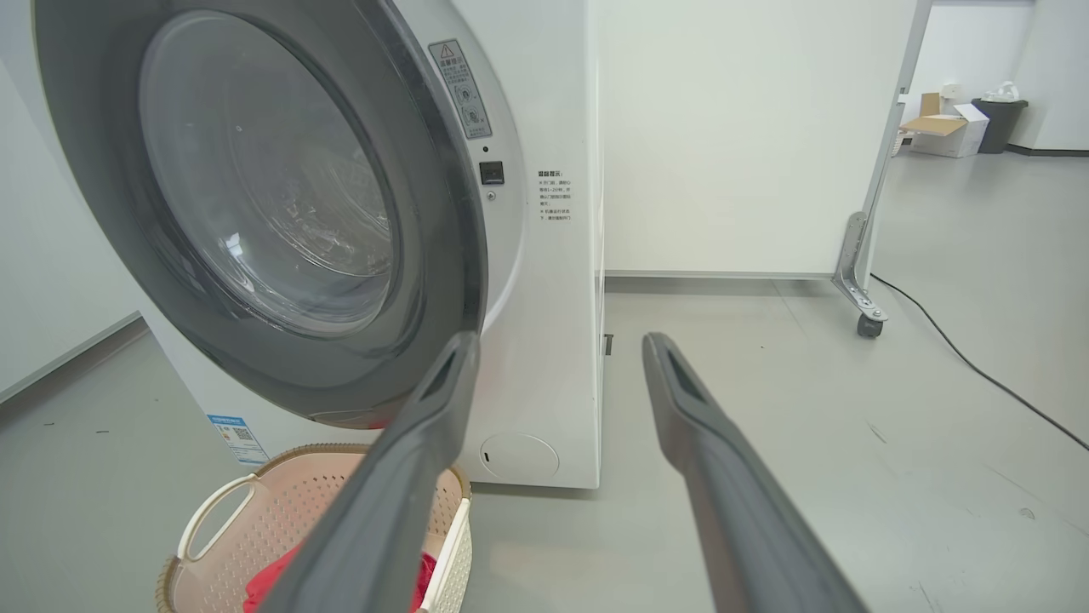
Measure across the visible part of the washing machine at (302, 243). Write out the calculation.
Physical span ≈ 51.3 cm
Edges: (111, 243), (601, 243)
Apparent span = 601 - 111 = 490 px
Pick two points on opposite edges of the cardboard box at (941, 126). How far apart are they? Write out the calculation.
Physical span ≈ 37.9 cm
Edges: (915, 119), (981, 139)
Apparent span = √((981 - 915)² + (139 - 119)²) = 69 px
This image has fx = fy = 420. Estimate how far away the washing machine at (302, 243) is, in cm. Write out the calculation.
Depth = focal length · physical span / apparent span = 420 · 51.3 / 490 = 44.0 cm
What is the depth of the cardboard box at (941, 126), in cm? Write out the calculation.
Depth = focal length · physical span / apparent span = 420 · 37.9 / 69 = 230.7 cm
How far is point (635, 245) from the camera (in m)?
1.027
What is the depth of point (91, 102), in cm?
35.7
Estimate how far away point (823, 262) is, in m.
0.975
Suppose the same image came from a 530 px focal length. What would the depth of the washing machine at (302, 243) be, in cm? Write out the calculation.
Depth = focal length · physical span / apparent span = 530 · 51.3 / 490 = 55.5 cm
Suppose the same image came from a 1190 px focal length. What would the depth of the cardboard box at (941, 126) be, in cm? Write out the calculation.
Depth = focal length · physical span / apparent span = 1190 · 37.9 / 69 = 653.6 cm
